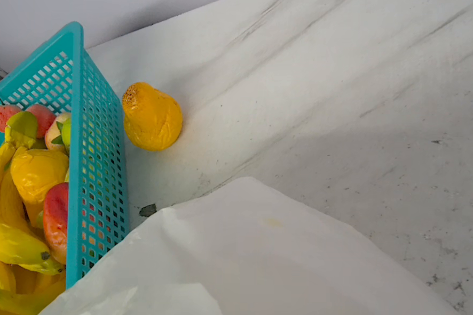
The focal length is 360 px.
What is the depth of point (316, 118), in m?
0.321
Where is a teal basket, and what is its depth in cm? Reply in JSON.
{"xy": [58, 79], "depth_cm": 47.7}
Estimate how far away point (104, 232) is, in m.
0.335
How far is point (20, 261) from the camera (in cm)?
32.9
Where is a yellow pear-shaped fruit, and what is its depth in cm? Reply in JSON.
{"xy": [154, 119], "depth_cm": 36.9}
